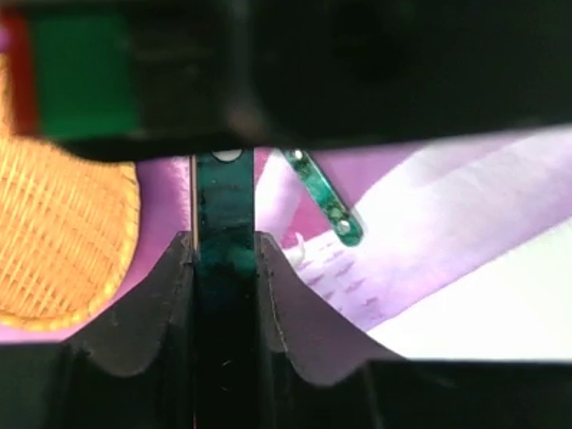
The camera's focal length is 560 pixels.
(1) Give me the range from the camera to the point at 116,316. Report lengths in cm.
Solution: Roughly 8.9 cm
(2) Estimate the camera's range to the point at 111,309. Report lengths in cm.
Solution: Roughly 9.2 cm
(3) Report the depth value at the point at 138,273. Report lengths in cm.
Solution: Roughly 34.4 cm
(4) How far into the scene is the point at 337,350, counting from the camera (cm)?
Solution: Roughly 7.7 cm
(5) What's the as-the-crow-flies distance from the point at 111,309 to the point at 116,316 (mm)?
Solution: Roughly 4 mm
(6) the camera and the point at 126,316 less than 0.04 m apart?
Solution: No
